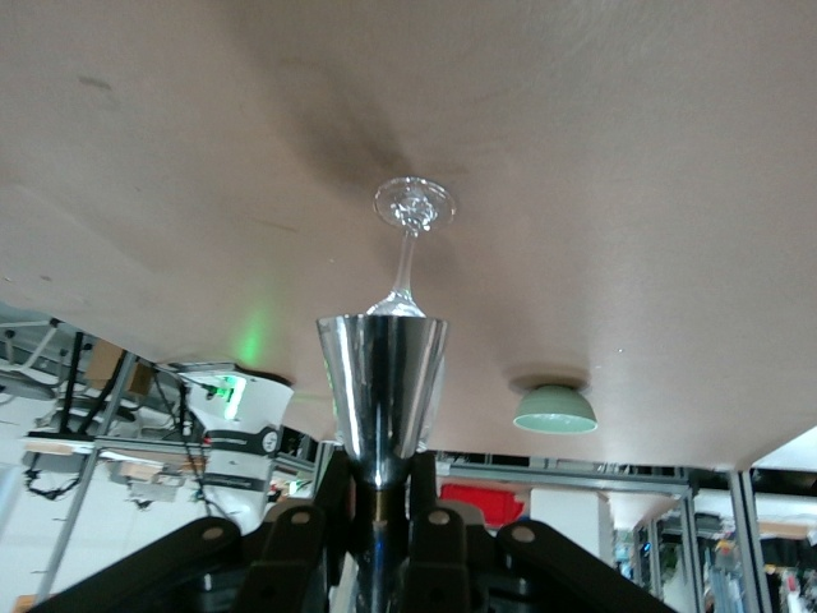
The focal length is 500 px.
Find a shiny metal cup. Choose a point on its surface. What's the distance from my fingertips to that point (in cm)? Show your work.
Where the fingertips would meet: at (381, 499), depth ≈ 16.4 cm
Shiny metal cup: at (384, 358), depth ≈ 13.3 cm
Forward = object depth - fingertip depth = 13.3 - 16.4 = -3.1 cm
Right of the fingertips ≈ 0.3 cm
Down from the fingertips ≈ -5.0 cm
Total distance = sqrt(forward^2 + right^2 + down^2) = sqrt((-3.1)^2 + 0.3^2 + (-5.0)^2) = 5.9 cm
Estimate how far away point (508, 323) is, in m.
0.603
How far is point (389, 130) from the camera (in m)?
0.337
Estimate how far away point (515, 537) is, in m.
0.110
